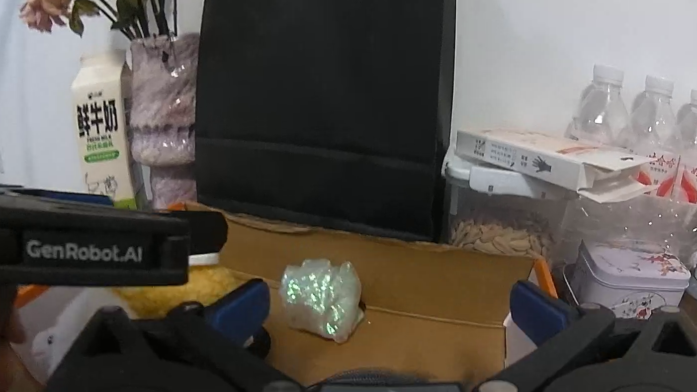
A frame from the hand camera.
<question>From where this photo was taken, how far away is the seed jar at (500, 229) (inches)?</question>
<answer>11.9 inches</answer>
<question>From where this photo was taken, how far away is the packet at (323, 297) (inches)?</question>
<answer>9.8 inches</answer>
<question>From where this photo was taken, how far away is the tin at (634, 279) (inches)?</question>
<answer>9.8 inches</answer>
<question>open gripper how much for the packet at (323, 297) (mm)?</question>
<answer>60 millimetres</answer>
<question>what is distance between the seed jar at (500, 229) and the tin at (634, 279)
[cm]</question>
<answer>12.6 centimetres</answer>
